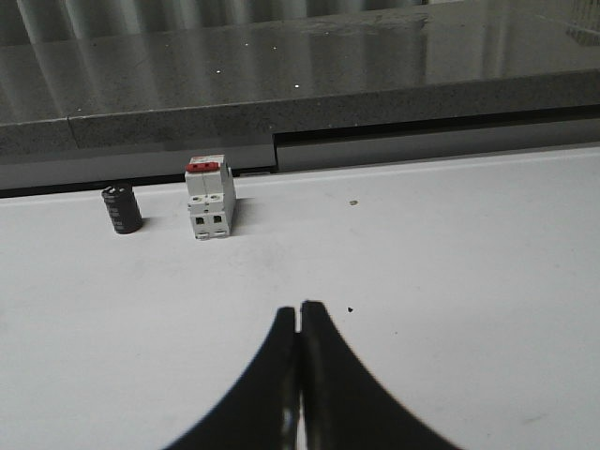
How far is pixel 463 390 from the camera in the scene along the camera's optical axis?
291 millimetres

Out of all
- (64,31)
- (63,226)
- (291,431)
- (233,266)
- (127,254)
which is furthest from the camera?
(64,31)

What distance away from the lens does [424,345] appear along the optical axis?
32.5 cm

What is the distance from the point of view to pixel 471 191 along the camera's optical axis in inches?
19.78

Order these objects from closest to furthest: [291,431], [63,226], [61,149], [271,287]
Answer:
1. [291,431]
2. [271,287]
3. [63,226]
4. [61,149]

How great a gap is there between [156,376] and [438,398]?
18.8 cm

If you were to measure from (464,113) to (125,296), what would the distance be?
1.344ft

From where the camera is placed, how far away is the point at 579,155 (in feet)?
1.811

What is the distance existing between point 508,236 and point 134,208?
0.372 metres

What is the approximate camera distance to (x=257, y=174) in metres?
0.585

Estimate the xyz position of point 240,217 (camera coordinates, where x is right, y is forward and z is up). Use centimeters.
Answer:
(-6.1, 50.1, -0.4)

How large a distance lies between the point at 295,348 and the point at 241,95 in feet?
1.625

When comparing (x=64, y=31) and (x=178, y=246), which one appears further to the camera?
(x=64, y=31)

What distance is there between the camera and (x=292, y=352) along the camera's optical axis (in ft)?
0.292

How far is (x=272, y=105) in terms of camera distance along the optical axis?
0.524 m

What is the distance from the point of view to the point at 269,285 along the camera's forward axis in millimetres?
397

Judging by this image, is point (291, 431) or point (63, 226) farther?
point (63, 226)

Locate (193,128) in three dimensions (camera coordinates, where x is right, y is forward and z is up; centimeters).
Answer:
(-12.0, 53.8, 9.9)

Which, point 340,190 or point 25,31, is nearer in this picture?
point 340,190

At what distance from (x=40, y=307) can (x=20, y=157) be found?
26.1 centimetres

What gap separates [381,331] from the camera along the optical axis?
1.114 ft

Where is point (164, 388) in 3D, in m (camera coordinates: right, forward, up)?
(-0.089, 0.313, -0.117)

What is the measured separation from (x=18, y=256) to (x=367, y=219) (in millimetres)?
358
